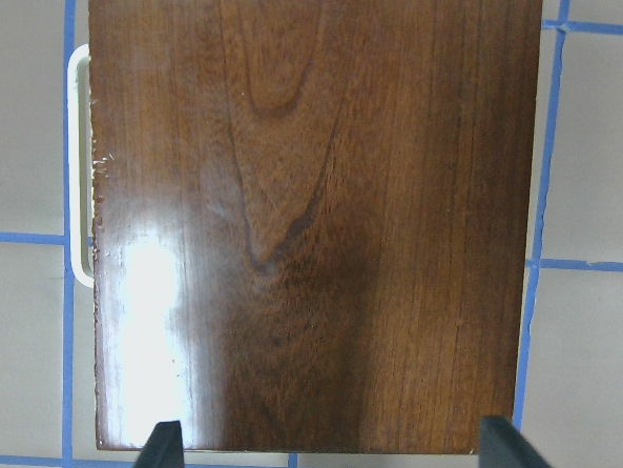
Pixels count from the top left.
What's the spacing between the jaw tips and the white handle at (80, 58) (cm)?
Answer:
33.2
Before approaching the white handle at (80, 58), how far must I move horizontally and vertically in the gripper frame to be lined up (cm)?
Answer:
left: 17.0 and up: 17.9
